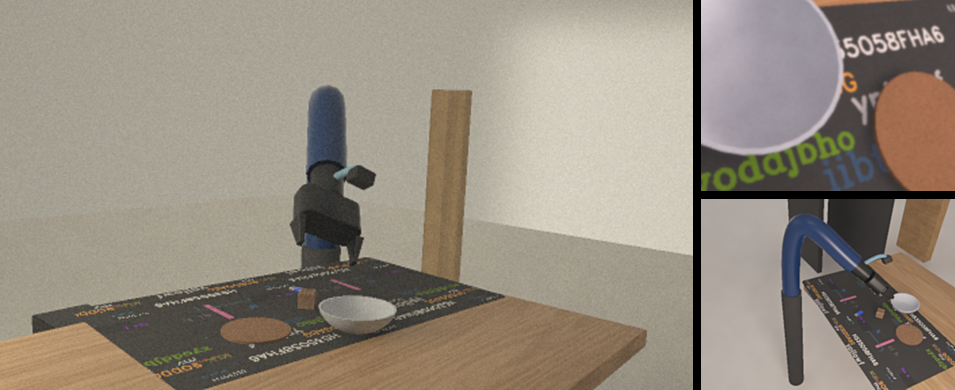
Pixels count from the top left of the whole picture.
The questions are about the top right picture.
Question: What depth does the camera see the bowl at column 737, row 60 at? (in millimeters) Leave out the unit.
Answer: 220

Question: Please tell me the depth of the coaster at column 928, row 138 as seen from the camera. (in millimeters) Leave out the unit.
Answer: 266

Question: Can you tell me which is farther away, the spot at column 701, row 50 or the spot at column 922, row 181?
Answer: spot at column 922, row 181

